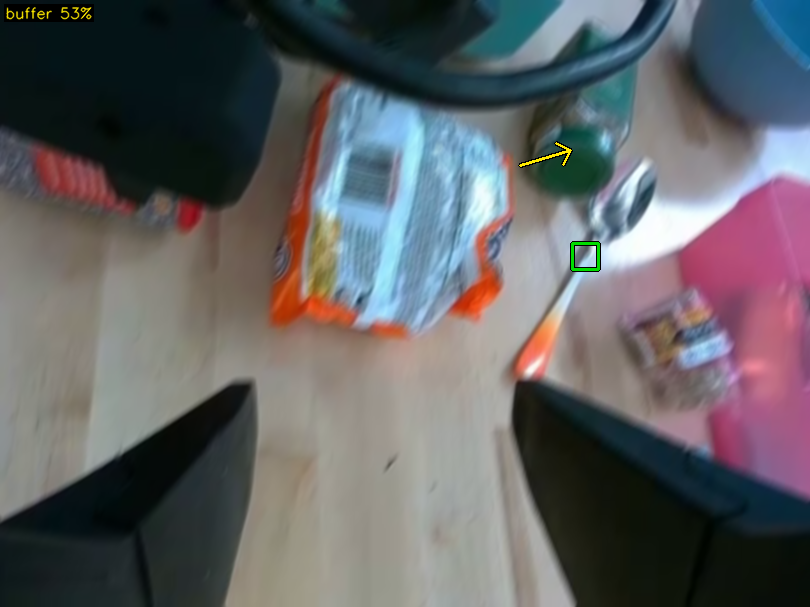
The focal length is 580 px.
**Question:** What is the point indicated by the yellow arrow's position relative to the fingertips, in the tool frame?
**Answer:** Should be 4.4 in right, 1.1 in up and 9.0 in forward.

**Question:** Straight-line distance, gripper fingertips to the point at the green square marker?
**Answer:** approx 10.3 in

